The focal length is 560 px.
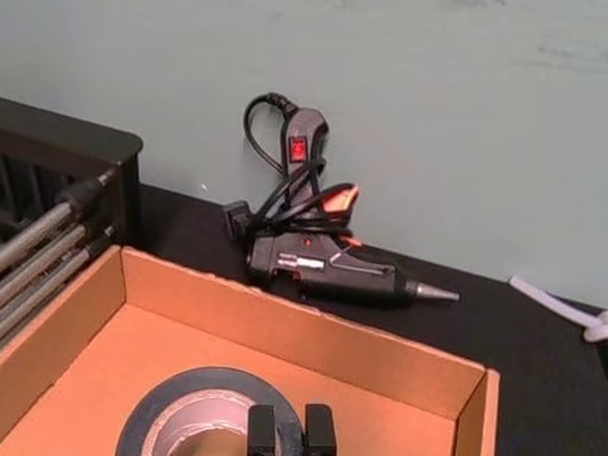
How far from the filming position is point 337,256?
0.328 metres

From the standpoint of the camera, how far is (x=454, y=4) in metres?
0.287

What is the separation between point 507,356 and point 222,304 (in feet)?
0.534

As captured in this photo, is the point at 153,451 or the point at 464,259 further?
the point at 464,259

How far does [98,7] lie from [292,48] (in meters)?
0.136

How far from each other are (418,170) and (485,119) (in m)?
0.049

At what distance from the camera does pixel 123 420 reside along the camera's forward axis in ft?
0.824

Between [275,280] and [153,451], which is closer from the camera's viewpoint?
[153,451]

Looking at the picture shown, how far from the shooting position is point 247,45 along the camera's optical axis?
1.100 feet

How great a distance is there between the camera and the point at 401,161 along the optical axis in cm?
34.3

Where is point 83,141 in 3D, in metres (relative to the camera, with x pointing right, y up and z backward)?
(-0.116, 0.045, -0.288)

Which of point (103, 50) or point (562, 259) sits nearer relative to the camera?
point (562, 259)

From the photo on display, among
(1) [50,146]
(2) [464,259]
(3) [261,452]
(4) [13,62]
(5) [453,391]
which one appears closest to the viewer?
(3) [261,452]

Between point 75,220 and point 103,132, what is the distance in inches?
2.35

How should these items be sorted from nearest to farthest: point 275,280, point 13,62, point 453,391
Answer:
point 453,391 → point 275,280 → point 13,62

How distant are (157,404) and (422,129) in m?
0.220

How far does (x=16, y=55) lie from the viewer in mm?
401

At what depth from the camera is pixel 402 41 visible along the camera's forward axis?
305 mm

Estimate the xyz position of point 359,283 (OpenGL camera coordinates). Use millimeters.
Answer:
(32, -32, -327)

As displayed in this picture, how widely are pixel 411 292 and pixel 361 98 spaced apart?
0.118 metres

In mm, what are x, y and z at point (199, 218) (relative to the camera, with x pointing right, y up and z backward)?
(-75, 7, -396)

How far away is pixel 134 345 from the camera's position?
28.9cm

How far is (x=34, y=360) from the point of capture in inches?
9.55
